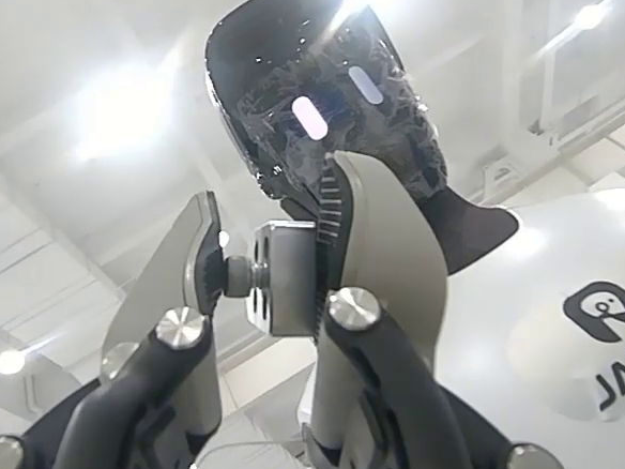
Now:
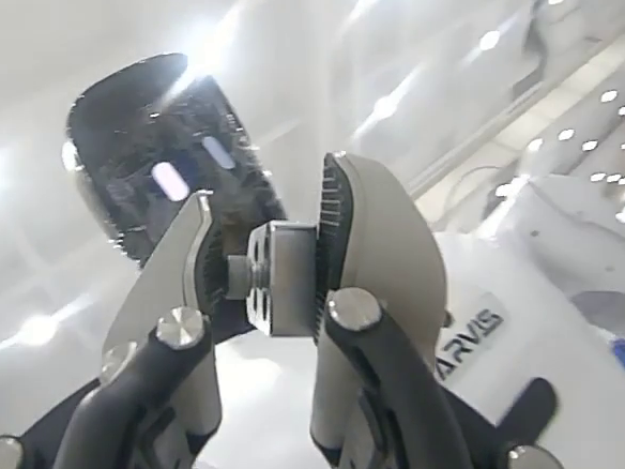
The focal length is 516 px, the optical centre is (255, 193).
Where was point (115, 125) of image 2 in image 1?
[255, 55]
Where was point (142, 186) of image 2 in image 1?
[281, 123]
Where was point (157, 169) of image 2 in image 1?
[297, 104]
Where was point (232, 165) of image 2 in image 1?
[380, 99]
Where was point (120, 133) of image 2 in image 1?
[261, 63]
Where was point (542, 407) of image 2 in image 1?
out of view
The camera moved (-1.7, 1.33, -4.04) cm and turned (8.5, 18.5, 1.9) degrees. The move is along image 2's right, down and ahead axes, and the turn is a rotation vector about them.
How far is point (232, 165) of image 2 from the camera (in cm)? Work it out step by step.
Same point in image 1: (380, 99)
Lens distortion: small
Without the rotation = (380, 99) rotated by (-8.5, -18.5, -1.9) degrees = (208, 177)
Shift in x = 208 - 232 = -24 px
Pixels from centre = 208 - 255 = -47 px
Depth = (focal length · move right - pixels from centre · move ahead) / shift = (516 · (-1.7) - (-47) · (-4.04)) / (-24) = (-877.2 - 189.88) / (-24) = -1067.08 / (-24) = 44.5 cm
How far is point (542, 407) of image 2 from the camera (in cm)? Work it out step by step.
Same point in image 1: out of view, so can't triangulate
Depth ≈ 29.2 cm
